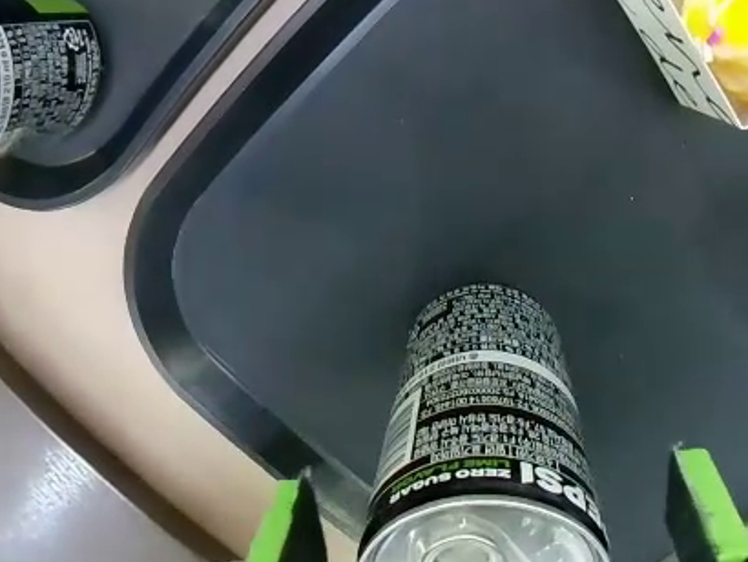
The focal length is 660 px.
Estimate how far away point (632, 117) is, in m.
0.196
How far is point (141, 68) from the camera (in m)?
0.197
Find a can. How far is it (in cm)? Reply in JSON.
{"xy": [488, 447], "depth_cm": 12.6}
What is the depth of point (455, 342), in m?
0.175
